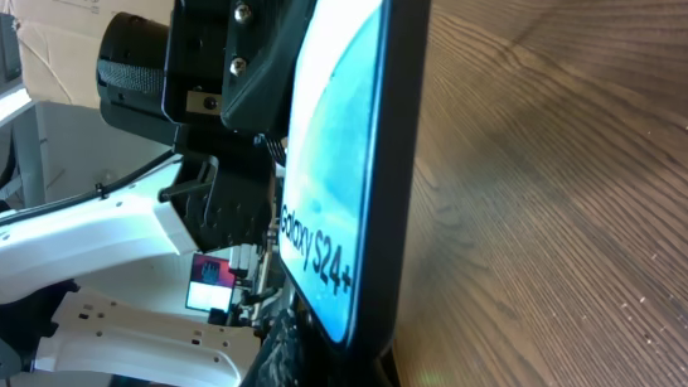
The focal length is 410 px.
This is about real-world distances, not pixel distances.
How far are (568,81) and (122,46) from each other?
0.950ft

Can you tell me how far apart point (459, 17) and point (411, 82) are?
0.466 meters

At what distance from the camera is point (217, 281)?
11.863ft

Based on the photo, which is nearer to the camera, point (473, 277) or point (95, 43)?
point (473, 277)

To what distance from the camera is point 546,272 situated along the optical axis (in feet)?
0.922

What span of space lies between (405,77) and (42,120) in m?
5.300

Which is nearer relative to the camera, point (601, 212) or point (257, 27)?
point (257, 27)

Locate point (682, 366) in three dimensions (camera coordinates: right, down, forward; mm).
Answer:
(153, 78, 192)

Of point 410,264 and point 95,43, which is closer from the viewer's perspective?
point 410,264

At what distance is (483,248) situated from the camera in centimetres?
35.7

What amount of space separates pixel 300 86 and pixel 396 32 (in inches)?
2.31

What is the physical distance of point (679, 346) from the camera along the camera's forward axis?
0.195 m

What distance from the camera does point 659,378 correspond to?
0.659 feet

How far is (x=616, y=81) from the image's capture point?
249mm

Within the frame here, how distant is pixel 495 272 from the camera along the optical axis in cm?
33.4

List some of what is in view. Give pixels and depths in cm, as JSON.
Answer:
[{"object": "phone", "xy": [345, 145], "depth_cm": 7.1}, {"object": "cardboard box", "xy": [82, 13], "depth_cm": 76.8}]

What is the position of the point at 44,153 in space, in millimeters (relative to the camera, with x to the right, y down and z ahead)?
(-3283, -442, 4314)

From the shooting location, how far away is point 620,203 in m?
0.234
